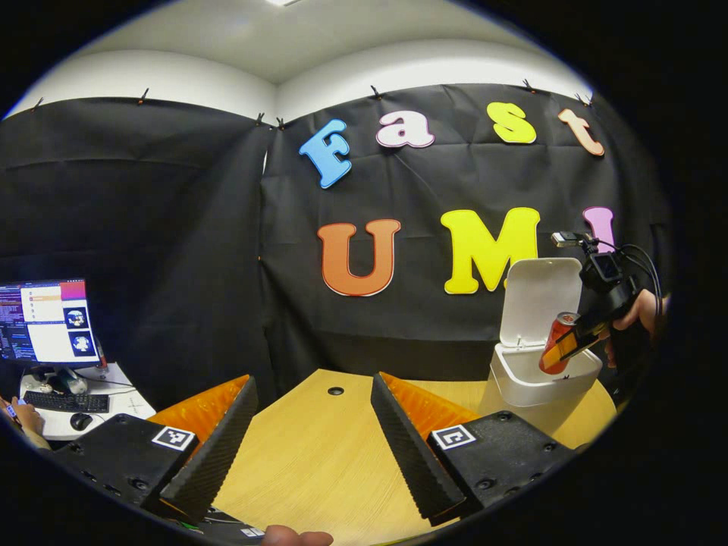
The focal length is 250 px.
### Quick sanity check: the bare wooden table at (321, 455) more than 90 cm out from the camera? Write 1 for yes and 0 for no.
0

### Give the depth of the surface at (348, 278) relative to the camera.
84.5 cm

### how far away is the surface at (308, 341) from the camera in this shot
90.3 cm

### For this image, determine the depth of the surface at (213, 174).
68.2 cm

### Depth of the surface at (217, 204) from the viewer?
70.4 cm

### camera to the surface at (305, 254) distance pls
86.9 cm

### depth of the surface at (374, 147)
79.5 cm

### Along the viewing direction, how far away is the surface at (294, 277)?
86.4 cm

